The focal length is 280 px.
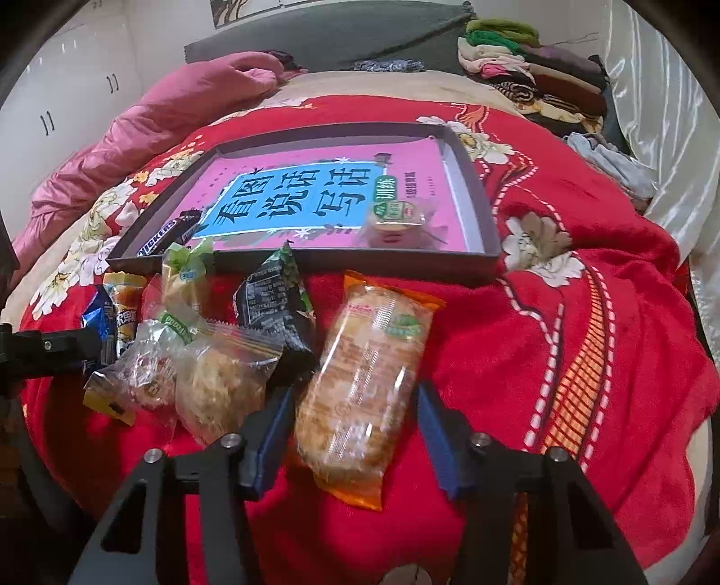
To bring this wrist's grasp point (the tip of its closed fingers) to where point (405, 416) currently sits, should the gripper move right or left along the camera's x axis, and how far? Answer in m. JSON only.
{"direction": "right", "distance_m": 0.020}

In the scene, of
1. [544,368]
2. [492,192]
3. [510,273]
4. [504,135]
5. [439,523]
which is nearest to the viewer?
[439,523]

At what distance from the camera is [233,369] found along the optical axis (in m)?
0.103

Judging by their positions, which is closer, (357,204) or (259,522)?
(259,522)

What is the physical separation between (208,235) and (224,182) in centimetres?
10.6

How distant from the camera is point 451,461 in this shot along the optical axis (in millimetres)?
69

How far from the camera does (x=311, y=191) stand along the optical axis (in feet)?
0.723

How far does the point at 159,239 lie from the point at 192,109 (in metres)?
0.669

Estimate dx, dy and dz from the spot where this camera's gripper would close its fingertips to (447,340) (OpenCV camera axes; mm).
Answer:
(44, -24, 4)

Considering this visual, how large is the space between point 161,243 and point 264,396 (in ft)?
0.564

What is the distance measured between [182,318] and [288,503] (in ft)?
0.336

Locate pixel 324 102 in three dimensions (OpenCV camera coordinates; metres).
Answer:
(-0.070, -0.462, 0.467)

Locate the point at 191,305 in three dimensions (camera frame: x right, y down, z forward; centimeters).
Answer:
(-9.3, -0.5, 13.6)

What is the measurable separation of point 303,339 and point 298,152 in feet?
0.886

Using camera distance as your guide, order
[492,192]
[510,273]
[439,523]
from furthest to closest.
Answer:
[492,192] → [510,273] → [439,523]

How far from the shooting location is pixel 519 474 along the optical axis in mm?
60

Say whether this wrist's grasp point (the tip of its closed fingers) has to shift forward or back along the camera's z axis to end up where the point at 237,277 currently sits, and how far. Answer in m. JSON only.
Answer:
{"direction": "forward", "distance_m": 0.021}

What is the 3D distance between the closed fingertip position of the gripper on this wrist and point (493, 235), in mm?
108

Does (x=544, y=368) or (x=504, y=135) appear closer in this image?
(x=544, y=368)

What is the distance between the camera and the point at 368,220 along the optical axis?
0.153m

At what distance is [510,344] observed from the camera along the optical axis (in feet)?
0.407

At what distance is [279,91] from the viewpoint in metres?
0.790

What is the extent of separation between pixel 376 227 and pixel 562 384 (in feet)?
0.432

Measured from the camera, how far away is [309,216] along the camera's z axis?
199 mm

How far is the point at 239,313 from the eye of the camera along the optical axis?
0.403 feet

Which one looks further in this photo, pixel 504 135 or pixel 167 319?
pixel 504 135

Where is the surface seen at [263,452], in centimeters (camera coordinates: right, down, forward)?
(-2.7, 4.1, 7.1)
